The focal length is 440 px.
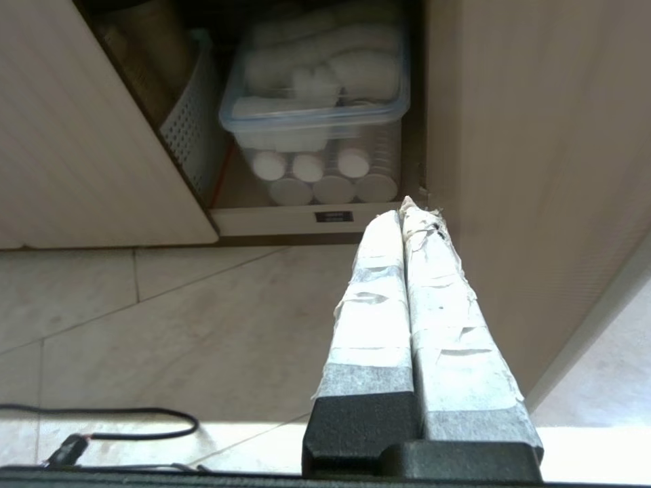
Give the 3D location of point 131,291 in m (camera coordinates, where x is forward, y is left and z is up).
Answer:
(0.921, 0.390, -0.097)

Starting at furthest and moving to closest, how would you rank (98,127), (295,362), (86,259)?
(86,259) → (295,362) → (98,127)

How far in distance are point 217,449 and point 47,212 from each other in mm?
537

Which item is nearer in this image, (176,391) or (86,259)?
(176,391)

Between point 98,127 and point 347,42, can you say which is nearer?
point 98,127

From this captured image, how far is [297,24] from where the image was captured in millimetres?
842

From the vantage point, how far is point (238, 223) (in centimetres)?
86.8

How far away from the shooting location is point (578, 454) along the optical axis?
609 mm

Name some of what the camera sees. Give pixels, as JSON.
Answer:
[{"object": "black cable", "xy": [93, 411]}]

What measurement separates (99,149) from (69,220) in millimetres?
243

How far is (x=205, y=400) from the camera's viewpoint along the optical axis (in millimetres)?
761

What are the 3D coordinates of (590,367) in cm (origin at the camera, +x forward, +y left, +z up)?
(67.6, -43.6, -20.4)

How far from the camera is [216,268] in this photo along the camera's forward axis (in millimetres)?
920

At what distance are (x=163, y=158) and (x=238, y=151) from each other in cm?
31.0

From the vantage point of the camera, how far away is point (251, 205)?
0.888 m

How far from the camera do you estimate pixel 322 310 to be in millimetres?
821

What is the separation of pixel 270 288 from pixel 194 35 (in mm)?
531

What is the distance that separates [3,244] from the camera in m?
0.969
